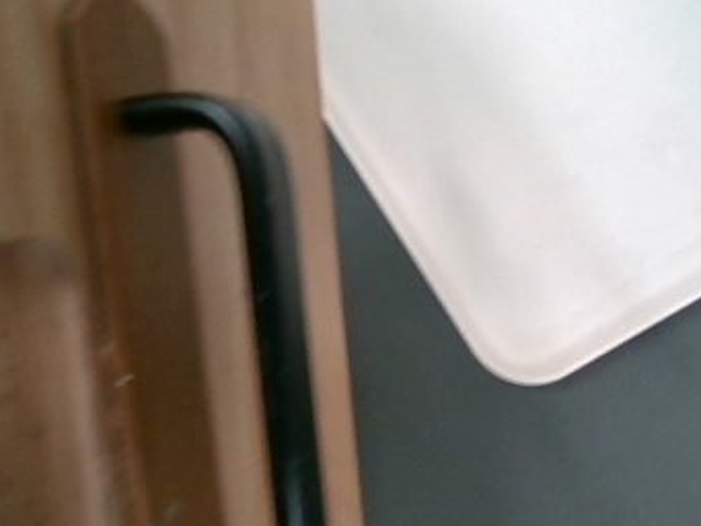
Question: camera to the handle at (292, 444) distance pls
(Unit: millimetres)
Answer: The handle at (292, 444) sits about 158 millimetres away.

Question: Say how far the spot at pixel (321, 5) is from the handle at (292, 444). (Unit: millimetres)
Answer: 319 millimetres

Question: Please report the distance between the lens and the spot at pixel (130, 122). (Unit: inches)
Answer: Somewhere near 6.6 inches.

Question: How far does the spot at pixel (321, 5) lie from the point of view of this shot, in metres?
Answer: 0.428 metres from the camera.

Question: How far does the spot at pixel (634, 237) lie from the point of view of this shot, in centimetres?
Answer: Roughly 37.7 centimetres from the viewpoint.

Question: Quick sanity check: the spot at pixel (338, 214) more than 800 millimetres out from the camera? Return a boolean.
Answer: False

